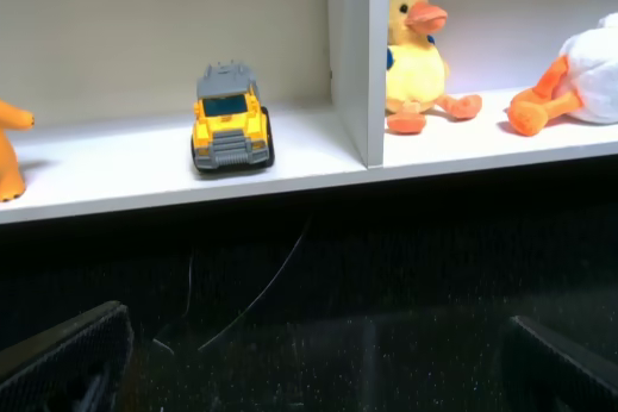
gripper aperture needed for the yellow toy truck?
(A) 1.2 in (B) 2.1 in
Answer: B
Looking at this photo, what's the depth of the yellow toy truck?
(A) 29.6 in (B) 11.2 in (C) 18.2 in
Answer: B
